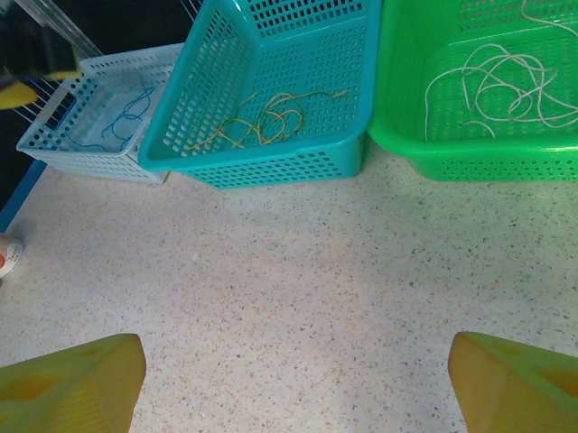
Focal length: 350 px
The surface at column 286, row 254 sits 38.2 cm from the camera.
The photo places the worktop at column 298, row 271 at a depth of 36.7 cm.
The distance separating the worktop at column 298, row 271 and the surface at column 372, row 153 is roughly 15.7 cm.
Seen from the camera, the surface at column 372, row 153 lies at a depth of 40.0 cm.
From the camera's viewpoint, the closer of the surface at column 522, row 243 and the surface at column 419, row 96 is the surface at column 522, row 243.
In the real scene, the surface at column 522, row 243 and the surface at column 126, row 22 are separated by 80.8 cm, point to point.
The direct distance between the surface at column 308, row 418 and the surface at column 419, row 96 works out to 34.6 cm.
